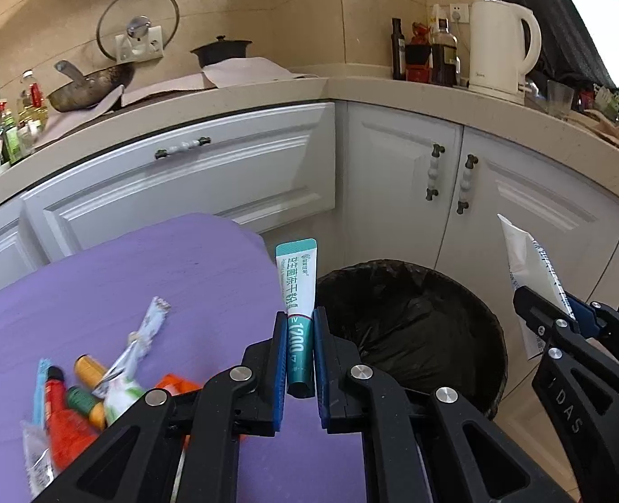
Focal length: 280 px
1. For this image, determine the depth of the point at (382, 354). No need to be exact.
38 cm
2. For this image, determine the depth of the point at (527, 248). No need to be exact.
14 cm
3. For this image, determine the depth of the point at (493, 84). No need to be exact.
42 cm
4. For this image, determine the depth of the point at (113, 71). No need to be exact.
48 cm
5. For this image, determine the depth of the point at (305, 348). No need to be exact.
10 cm
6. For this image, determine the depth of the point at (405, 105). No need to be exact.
47 cm
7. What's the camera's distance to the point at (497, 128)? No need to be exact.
32 cm
